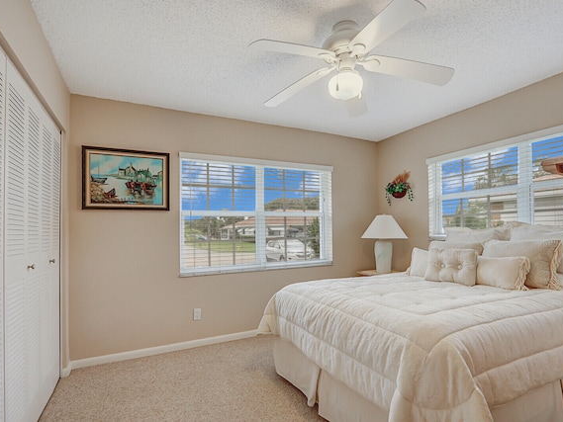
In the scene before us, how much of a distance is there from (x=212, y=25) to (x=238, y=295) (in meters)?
2.62

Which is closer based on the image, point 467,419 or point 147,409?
point 467,419

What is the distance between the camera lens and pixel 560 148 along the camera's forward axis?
2765mm

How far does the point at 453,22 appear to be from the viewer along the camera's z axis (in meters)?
1.99

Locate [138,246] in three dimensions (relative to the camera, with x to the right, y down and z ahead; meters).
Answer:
(-1.38, 0.34, 3.15)

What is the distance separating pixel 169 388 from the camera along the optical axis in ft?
8.07

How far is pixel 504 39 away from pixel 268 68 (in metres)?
1.59

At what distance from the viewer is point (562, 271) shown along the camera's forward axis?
2404mm

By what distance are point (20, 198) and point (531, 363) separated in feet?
9.06

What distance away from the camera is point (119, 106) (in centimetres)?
309

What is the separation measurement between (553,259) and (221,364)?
8.89 ft

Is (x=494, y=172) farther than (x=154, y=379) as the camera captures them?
Yes

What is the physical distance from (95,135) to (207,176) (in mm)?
1107

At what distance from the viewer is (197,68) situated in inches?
98.7

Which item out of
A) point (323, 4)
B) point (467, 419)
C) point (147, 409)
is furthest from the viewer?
point (147, 409)

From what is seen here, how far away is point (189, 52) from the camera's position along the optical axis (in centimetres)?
228

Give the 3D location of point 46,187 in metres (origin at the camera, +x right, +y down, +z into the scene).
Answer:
(-1.67, -0.17, 2.32)

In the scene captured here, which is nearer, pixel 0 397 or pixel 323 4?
pixel 0 397

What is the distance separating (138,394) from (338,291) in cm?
164

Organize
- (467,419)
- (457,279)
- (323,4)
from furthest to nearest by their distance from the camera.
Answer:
(457,279) → (323,4) → (467,419)

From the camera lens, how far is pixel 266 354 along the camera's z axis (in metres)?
3.12

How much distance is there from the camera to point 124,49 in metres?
2.24

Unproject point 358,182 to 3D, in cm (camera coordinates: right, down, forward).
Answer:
(104, -39, 447)
